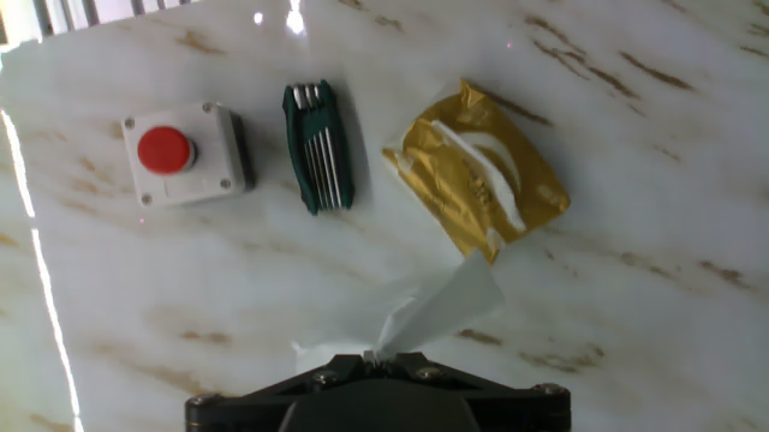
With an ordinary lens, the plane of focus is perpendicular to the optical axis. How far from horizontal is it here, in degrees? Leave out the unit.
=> 2
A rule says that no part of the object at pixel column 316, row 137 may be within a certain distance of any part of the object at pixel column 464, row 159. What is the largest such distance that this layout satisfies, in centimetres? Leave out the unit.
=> 3
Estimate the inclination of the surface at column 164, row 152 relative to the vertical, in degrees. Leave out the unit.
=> 89
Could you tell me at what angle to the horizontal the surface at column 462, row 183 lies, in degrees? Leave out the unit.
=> 50
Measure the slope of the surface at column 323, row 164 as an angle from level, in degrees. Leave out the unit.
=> 2
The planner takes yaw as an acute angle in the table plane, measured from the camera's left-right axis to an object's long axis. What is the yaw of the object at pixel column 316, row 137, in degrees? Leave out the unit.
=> 78
